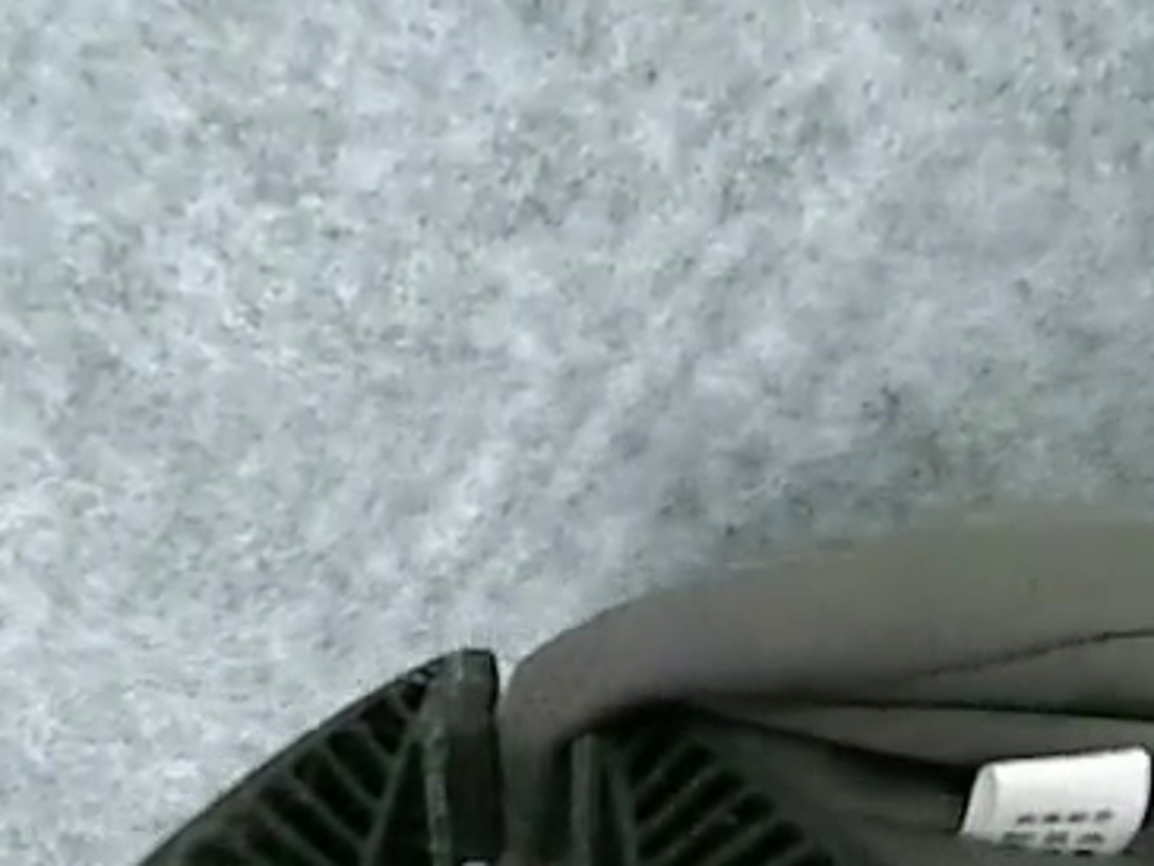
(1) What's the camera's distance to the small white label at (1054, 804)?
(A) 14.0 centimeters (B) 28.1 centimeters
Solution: A
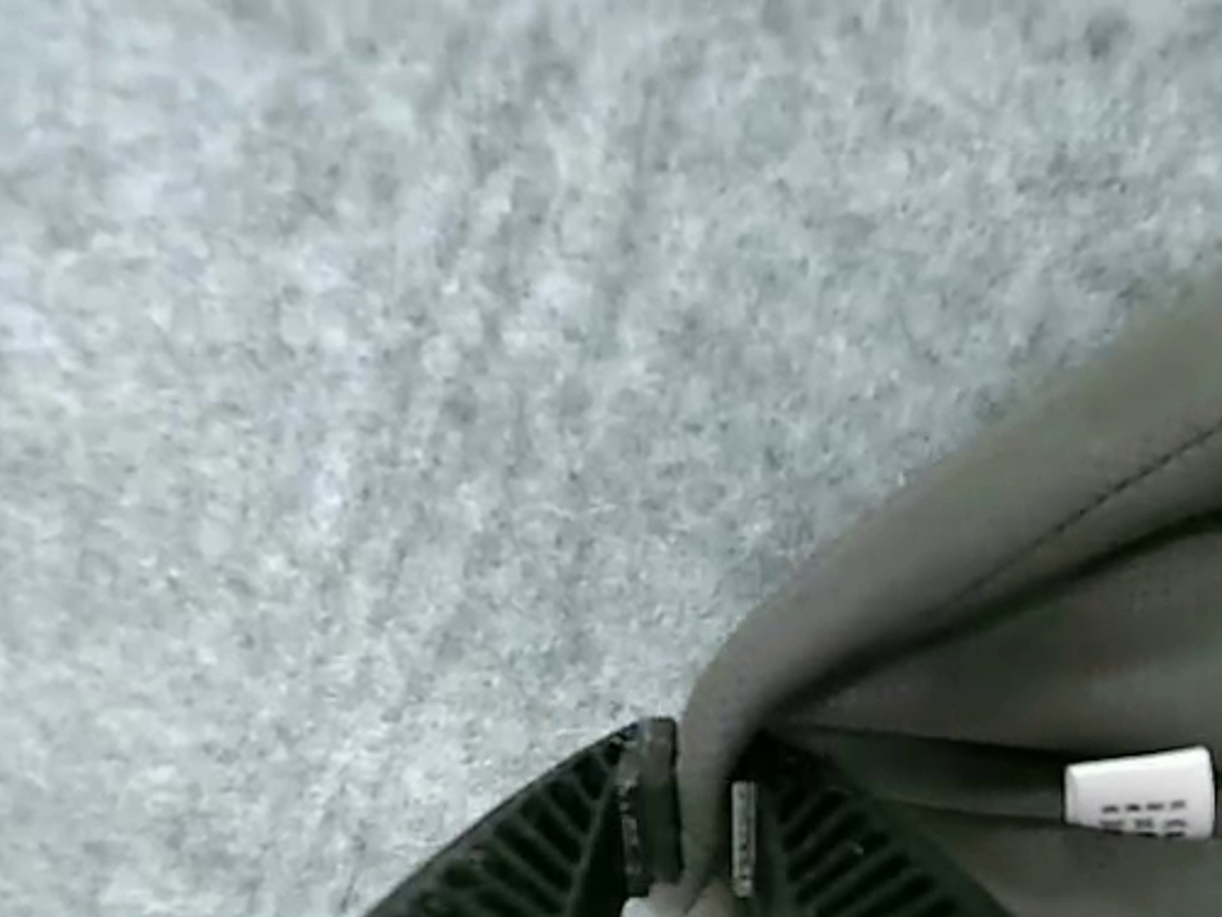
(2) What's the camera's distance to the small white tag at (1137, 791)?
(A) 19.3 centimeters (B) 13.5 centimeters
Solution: B
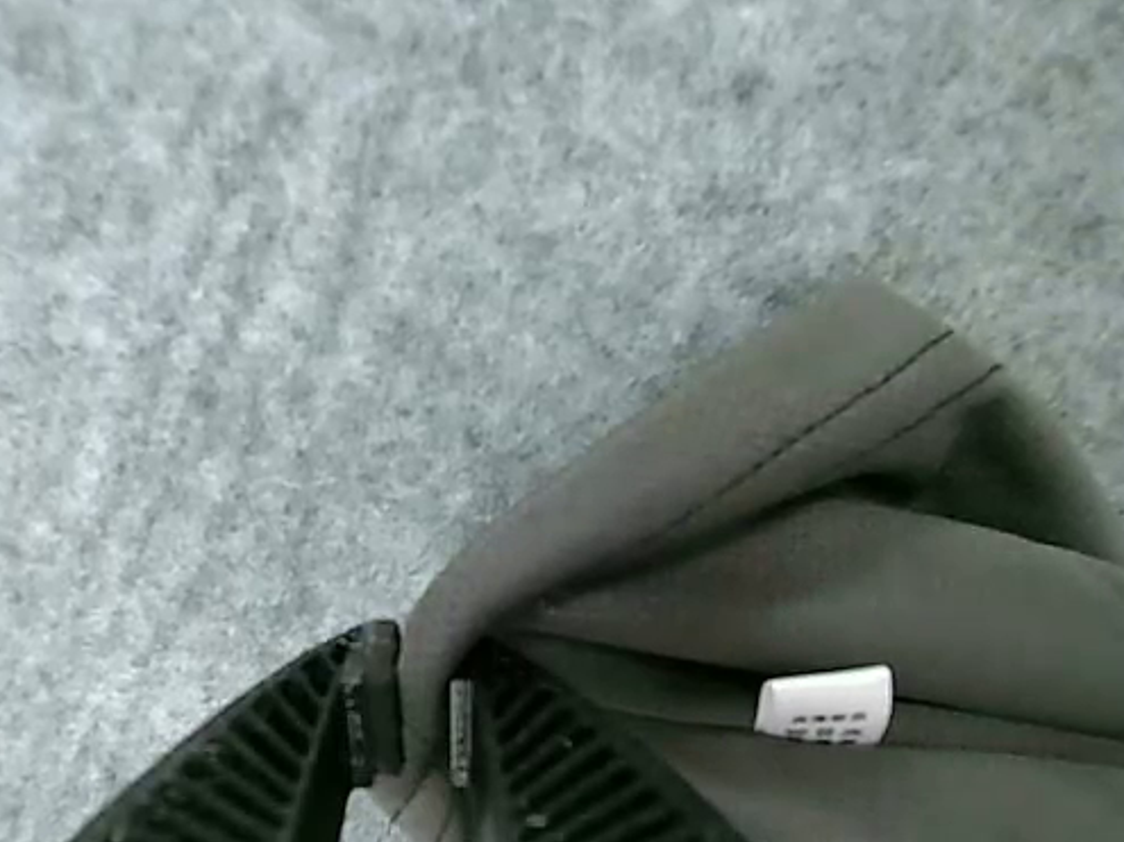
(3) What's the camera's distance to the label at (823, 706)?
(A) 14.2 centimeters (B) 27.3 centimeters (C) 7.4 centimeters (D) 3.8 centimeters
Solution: A
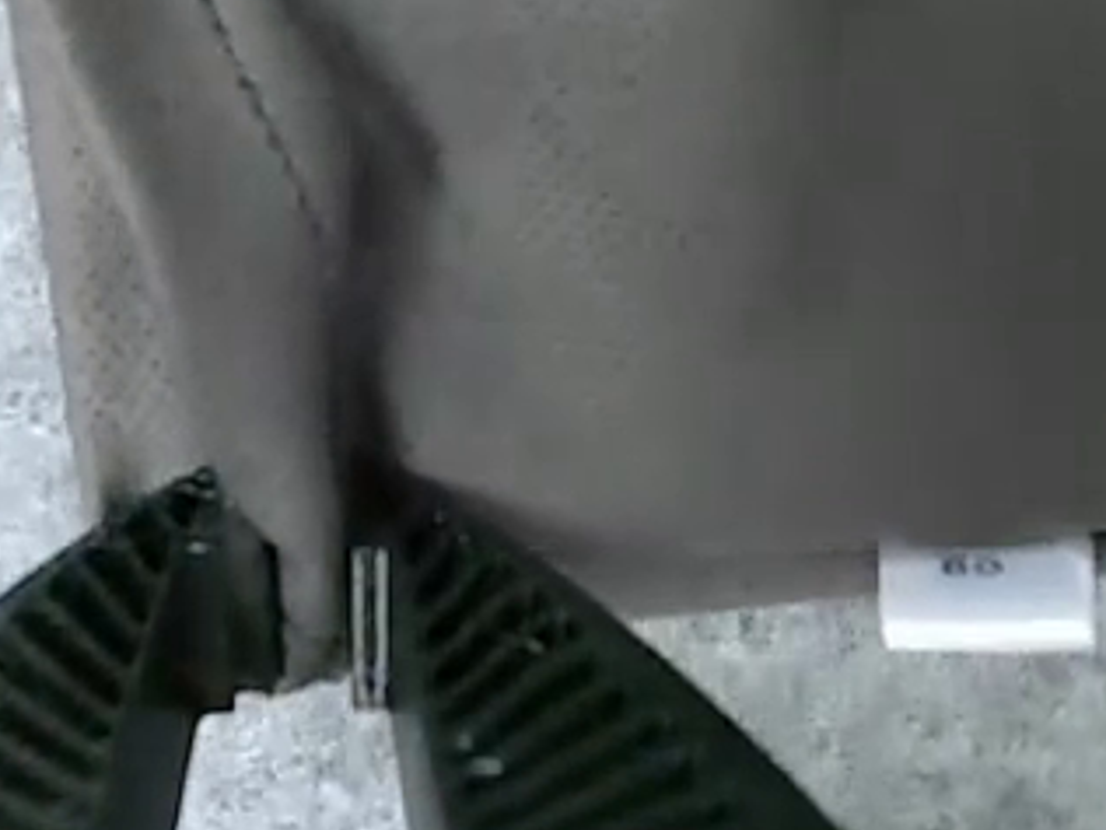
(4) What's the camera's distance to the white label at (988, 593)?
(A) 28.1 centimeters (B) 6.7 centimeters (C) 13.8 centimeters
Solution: C
